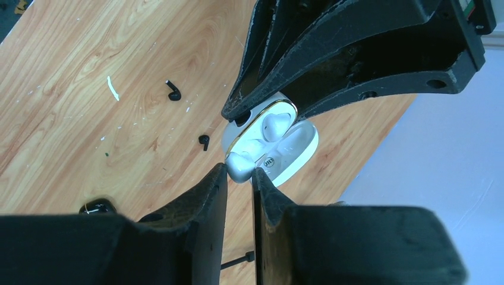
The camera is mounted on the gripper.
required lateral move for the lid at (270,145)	right
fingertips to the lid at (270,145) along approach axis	15 millimetres
